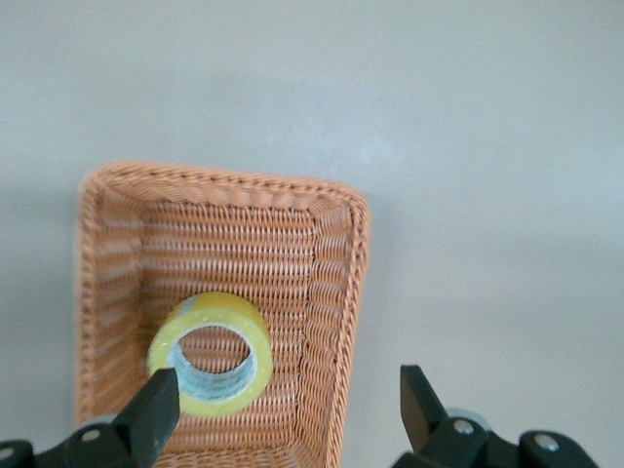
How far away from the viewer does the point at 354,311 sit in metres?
Around 0.351 m
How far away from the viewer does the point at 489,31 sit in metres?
Around 0.391 m
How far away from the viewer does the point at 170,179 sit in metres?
Around 0.314 m
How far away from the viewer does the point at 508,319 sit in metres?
Around 0.450 m
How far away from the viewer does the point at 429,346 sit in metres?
Around 0.439 m
